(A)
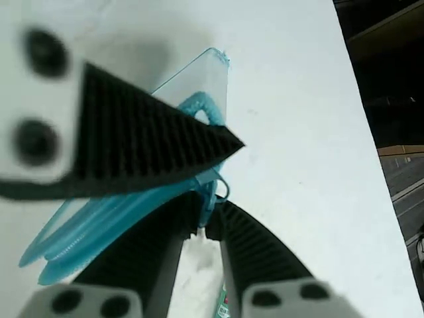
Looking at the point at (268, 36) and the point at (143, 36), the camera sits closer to the point at (143, 36).
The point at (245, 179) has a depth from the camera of 13.5 inches.
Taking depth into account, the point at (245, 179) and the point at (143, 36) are 7.4 inches apart.
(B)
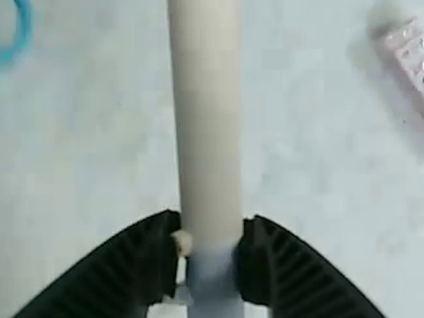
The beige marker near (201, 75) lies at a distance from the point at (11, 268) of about 7.0 inches.
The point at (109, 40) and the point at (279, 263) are 6.2 inches apart.
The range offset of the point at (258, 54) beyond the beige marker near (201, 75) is 5.0 inches.
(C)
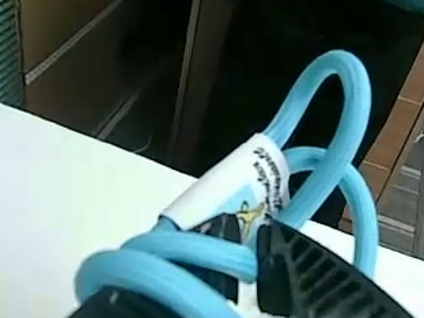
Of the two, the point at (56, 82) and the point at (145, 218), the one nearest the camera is the point at (145, 218).
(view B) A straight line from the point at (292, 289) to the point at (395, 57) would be 6.5 inches long.
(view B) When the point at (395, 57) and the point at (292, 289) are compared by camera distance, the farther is the point at (395, 57).
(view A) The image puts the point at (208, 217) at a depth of 4.9 inches.
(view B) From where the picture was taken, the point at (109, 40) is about 9.7 inches away.
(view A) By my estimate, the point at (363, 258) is 15.7 inches from the camera.
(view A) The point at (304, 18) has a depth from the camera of 15.1 inches.
